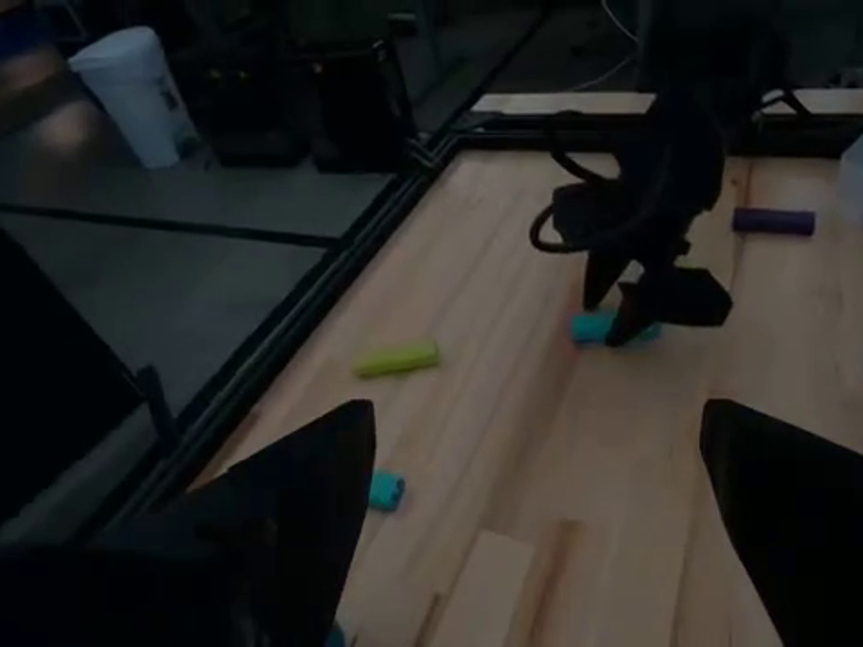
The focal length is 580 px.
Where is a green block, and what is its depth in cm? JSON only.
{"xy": [405, 358], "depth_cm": 53.5}
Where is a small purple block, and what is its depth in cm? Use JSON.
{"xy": [754, 221], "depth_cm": 58.9}
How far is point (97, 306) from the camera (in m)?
2.266
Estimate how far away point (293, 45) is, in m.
2.528
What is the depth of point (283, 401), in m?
0.542
